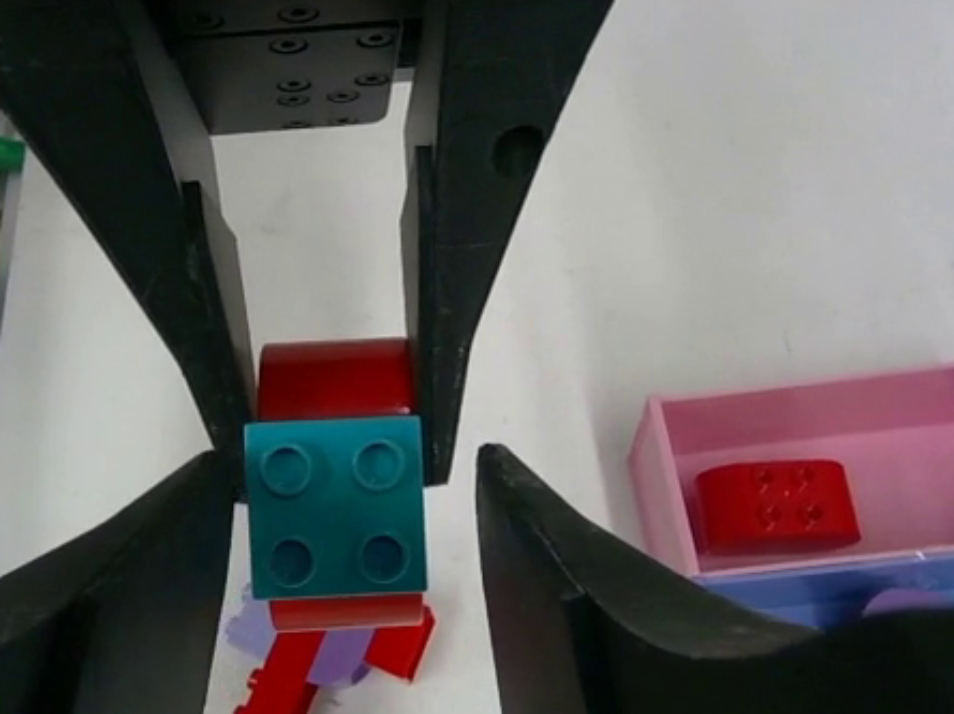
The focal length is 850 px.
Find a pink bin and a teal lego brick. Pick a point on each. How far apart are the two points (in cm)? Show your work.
Pink bin: at (948, 449), depth ≈ 38.8 cm
Teal lego brick: at (333, 485), depth ≈ 15.1 cm
Offset across the image ≈ 27.1 cm
Depth offset = 38.8 - 15.1 = 23.7 cm
Total distance = √(offset across the image² + depth offset²) = √(27.1² + 23.7²) = 36.0 cm
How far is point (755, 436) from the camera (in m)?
0.39
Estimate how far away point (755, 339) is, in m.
0.43
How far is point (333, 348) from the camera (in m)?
0.18
